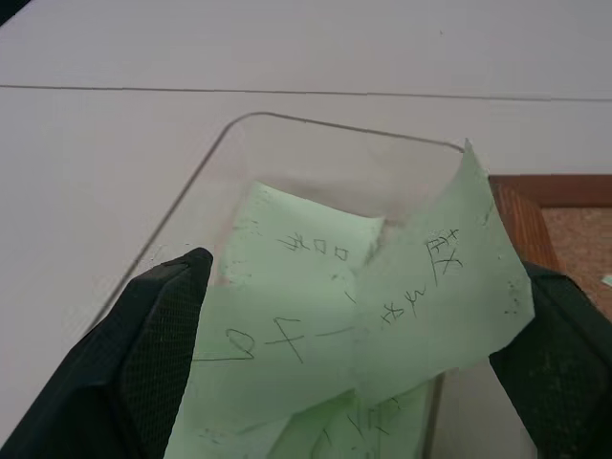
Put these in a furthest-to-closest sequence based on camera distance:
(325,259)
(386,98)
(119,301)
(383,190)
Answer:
(386,98) > (383,190) > (325,259) > (119,301)

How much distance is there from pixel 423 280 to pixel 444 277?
0.033ft

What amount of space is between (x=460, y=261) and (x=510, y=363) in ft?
0.07

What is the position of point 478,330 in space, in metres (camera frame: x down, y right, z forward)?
(0.020, 0.035, 0.077)

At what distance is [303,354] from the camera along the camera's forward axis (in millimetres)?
133

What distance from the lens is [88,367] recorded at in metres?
0.06

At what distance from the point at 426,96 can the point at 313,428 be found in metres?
0.21

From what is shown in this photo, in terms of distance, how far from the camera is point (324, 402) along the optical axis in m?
0.12

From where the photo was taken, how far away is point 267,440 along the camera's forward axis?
11.8cm

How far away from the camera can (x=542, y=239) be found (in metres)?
0.16

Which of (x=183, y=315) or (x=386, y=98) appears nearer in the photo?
(x=183, y=315)

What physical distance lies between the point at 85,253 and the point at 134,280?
0.518ft

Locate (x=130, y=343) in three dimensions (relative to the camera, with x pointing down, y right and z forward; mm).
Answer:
(18, -29, 60)

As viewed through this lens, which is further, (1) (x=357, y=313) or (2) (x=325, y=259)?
(2) (x=325, y=259)

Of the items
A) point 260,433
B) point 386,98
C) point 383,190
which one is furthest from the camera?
point 386,98

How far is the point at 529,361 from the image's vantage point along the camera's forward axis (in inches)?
2.80

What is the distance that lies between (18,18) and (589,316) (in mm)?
550

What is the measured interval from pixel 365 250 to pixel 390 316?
56 mm

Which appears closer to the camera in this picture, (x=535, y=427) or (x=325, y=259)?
(x=535, y=427)

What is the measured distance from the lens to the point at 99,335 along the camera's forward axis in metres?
0.06

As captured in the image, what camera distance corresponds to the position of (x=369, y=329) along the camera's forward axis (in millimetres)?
121

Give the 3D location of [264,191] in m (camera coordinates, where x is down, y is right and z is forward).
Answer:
(-0.020, -0.022, 0.189)

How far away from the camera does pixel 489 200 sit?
74 mm
